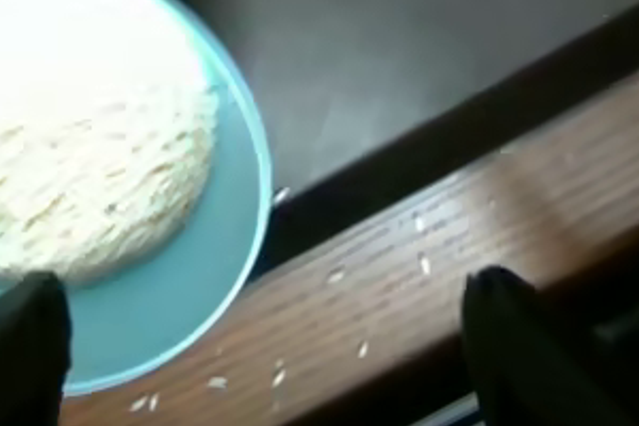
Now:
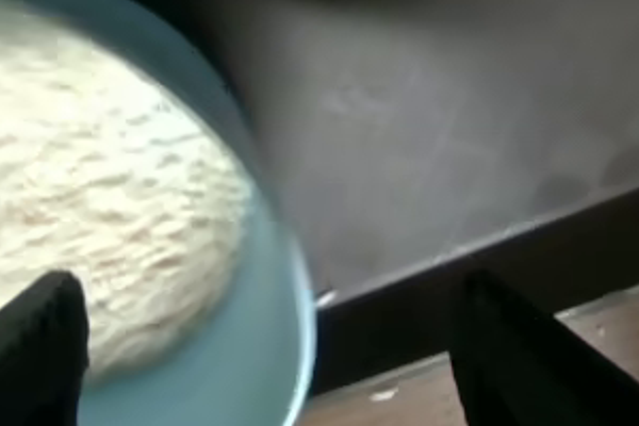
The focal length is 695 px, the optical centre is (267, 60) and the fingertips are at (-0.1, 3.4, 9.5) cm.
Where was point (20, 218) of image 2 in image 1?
[46, 143]
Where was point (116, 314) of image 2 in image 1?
[123, 213]
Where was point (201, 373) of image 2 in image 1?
[187, 255]
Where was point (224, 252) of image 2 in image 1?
[201, 157]
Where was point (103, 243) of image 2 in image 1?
[109, 158]
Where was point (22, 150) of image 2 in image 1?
[43, 89]
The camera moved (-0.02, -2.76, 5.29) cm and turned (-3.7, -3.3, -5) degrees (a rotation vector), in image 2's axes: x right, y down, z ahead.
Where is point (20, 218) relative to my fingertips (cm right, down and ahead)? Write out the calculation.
Same point in image 1: (46, 143)
Lens distortion: small
Without the rotation = (46, 143) rotated by (3.7, 3.3, 5) degrees = (86, 79)
Shift in y = 79 - 218 = -139 px
Pixels from centre = 79 - 60 = 19 px
Depth = (focal length × move down - pixels from centre × move ahead) / shift = (695 × (-2.76) - 19 × 5.29) / (-139) = (-1918.2 - 100.51) / (-139) = -2018.71 / (-139) = 14.5 cm
Right of the camera = (x - centre x) × depth / focal length = (20 - 267) × 14.5 / 695 = -5.2 cm
Down from the camera = (y - centre y) × depth / focal length = (218 - 60) × 14.5 / 695 = 3.3 cm
From the fingertips = (right, down, depth) - fingertips = (-5.2, 3.3, 14.5) - (-0.1, 3.4, 9.5) = (-5.1, -0.1, 5.0) cm
Between the fingers? no
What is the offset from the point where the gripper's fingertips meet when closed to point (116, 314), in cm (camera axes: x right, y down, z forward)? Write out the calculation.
Same point in image 1: (123, 213)
Lens distortion: small
Without the rotation = (123, 213) rotated by (3.7, 3.3, 5) degrees = (155, 154)
Shift in y = 154 - 314 = -160 px
Pixels from centre = 154 - 60 = 94 px
Depth = (focal length × move down - pixels from centre × move ahead) / shift = (695 × (-2.76) - 94 × 5.29) / (-160) = (-1918.2 - 497.26) / (-160) = -2415.46 / (-160) = 15.1 cm
Right of the camera = (x - centre x) × depth / focal length = (116 - 267) × 15.1 / 695 = -3.3 cm
Down from the camera = (y - centre y) × depth / focal length = (314 - 60) × 15.1 / 695 = 5.5 cm
From the fingertips = (right, down, depth) - fingertips = (-3.3, 5.5, 15.1) - (-0.1, 3.4, 9.5) = (-3.2, 2.1, 5.6) cm
Between the fingers? no
